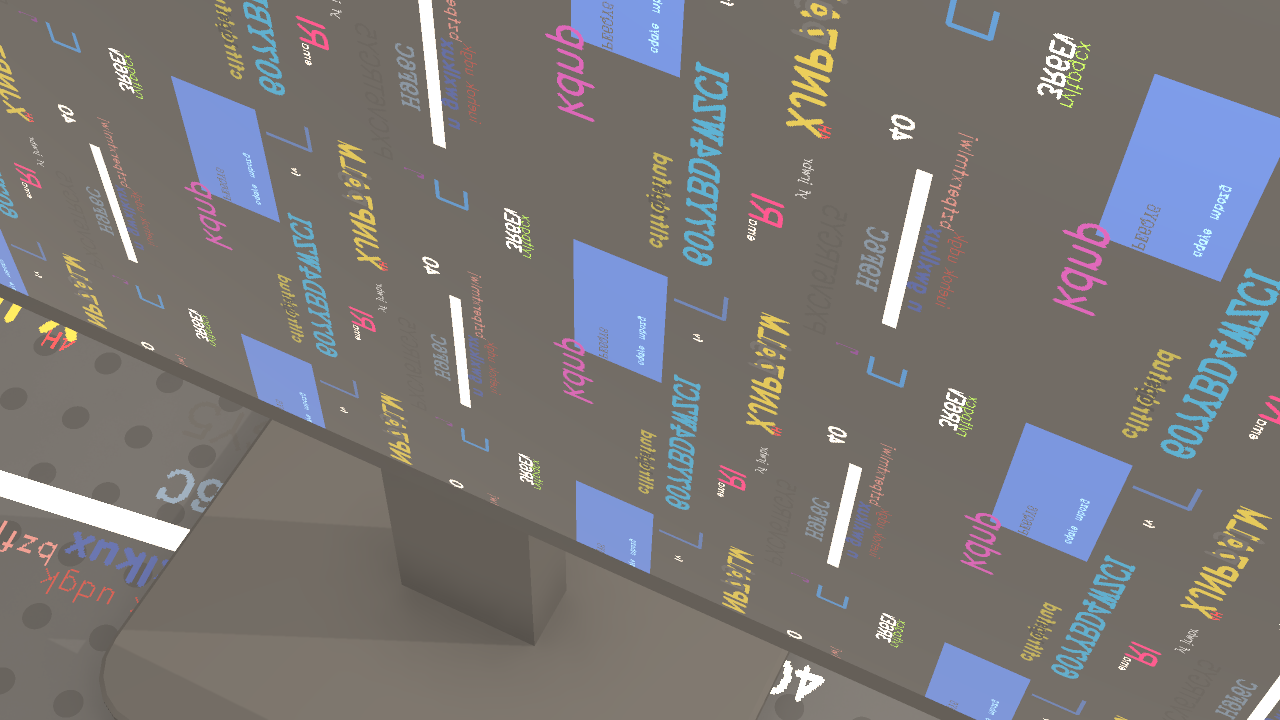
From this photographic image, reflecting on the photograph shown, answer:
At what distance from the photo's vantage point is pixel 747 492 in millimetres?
494

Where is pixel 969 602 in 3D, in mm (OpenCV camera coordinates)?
(86, 63, 485)

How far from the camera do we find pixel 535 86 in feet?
1.32

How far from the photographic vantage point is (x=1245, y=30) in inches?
11.96

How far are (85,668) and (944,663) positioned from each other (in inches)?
12.80

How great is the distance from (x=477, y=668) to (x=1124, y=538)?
0.30m

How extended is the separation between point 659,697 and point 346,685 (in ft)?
0.36

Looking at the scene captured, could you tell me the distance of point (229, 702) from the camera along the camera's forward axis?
0.65 meters

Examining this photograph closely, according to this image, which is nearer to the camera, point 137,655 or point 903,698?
point 903,698

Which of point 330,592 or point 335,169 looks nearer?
point 335,169

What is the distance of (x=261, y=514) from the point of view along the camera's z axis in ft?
2.29

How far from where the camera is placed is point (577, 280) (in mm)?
452

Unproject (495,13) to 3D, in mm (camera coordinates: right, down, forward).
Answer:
(-30, -72, 388)

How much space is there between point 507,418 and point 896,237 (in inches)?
6.72

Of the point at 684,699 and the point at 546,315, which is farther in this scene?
the point at 684,699

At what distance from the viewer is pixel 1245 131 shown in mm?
320

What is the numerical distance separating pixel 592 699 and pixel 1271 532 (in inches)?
12.15

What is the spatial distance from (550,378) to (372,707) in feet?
0.69

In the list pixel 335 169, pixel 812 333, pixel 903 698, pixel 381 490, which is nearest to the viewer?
pixel 812 333

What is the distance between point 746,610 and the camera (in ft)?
1.79

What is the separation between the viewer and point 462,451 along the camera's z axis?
1.811 feet

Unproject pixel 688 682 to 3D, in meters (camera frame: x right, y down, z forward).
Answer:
(0.017, 0.115, 0.663)

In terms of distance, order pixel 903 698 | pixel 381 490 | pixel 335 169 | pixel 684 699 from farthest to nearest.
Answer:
pixel 381 490
pixel 684 699
pixel 903 698
pixel 335 169
